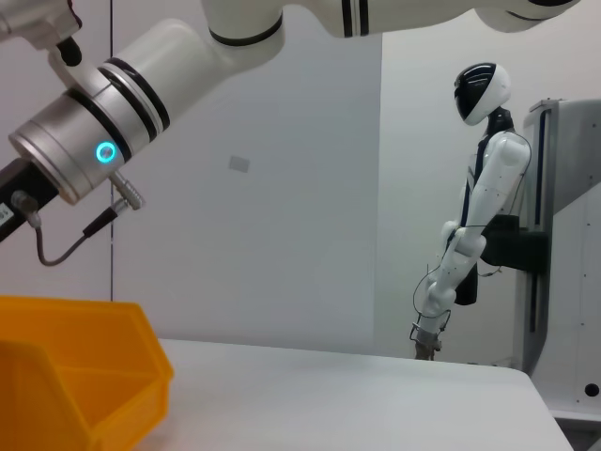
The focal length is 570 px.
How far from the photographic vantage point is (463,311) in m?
2.37

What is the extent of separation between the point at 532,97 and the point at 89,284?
1.99 m

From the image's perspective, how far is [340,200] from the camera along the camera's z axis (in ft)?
2.66

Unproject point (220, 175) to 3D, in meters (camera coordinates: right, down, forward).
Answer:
(-0.109, -0.078, 0.842)

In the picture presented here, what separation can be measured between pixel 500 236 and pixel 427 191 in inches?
21.04

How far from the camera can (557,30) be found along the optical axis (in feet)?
7.41

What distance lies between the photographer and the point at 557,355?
184.3 cm

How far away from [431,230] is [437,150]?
0.33 meters

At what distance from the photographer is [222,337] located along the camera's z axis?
0.85 m

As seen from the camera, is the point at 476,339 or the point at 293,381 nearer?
the point at 293,381

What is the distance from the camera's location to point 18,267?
89.9cm

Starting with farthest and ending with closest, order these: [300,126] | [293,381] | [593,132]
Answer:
[593,132]
[300,126]
[293,381]

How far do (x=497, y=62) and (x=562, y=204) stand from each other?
768mm

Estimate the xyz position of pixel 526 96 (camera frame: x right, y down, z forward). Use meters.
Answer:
(0.925, -0.525, 2.303)

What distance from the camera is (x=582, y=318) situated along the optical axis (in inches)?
71.74

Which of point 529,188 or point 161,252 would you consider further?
point 529,188

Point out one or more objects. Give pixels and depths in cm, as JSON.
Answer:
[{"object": "yellow trash can", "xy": [84, 376], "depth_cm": 51.3}]

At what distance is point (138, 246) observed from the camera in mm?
870
